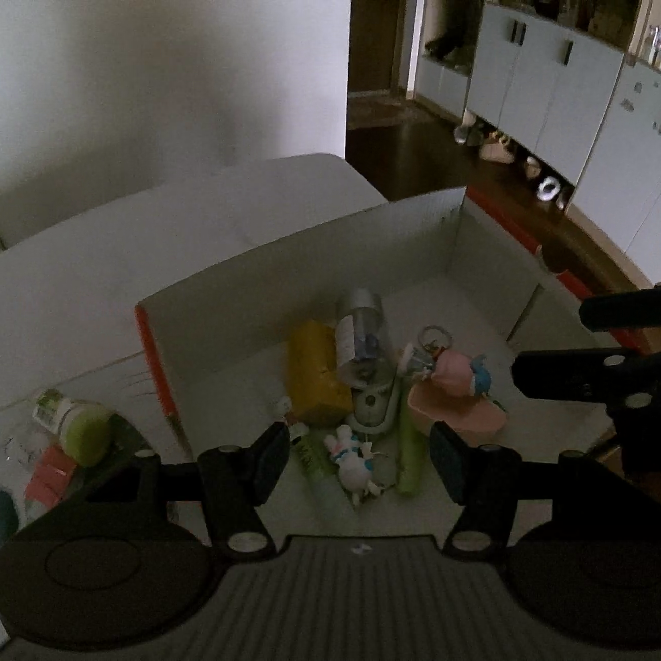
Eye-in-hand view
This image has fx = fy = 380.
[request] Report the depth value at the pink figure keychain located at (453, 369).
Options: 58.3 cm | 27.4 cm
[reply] 27.4 cm
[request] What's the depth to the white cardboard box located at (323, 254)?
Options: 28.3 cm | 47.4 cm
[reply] 28.3 cm
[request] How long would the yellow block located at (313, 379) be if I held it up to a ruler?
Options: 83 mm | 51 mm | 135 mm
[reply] 83 mm
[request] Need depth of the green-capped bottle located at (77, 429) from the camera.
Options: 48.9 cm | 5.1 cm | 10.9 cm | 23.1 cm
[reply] 23.1 cm
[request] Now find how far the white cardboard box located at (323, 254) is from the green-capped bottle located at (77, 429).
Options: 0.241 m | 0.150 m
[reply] 0.241 m
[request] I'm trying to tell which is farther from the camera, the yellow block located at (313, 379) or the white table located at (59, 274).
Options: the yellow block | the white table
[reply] the white table
